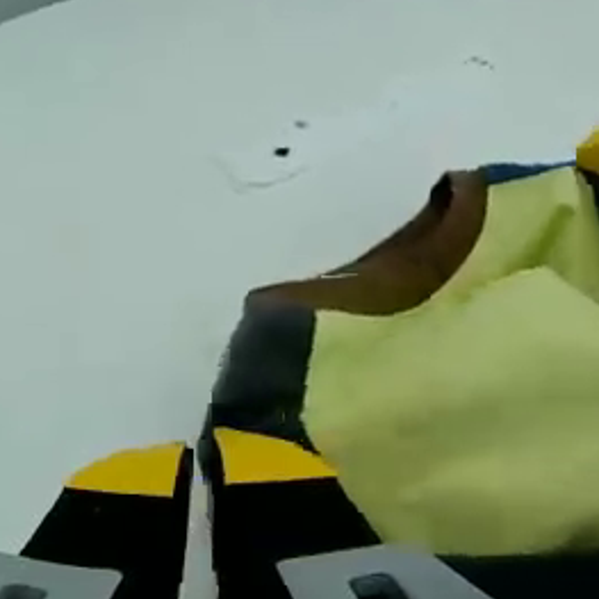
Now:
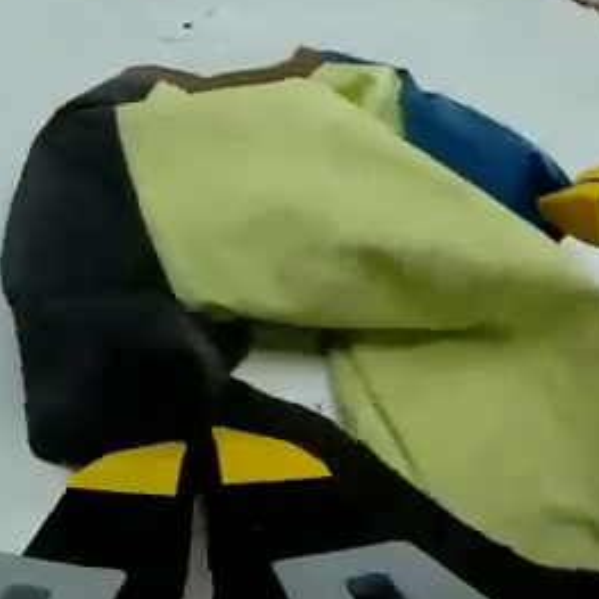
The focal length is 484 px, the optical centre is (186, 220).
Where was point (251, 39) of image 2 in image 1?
[360, 151]
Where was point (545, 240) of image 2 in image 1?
out of view
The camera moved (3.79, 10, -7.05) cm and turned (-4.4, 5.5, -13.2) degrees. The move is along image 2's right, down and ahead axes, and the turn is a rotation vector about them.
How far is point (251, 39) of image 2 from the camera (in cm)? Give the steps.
Same point in image 1: (360, 151)
Lens distortion: too large to triangulate
Depth ~ 35.8 cm
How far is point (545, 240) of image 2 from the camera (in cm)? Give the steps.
Same point in image 1: out of view, so can't triangulate
Depth ~ 15.5 cm
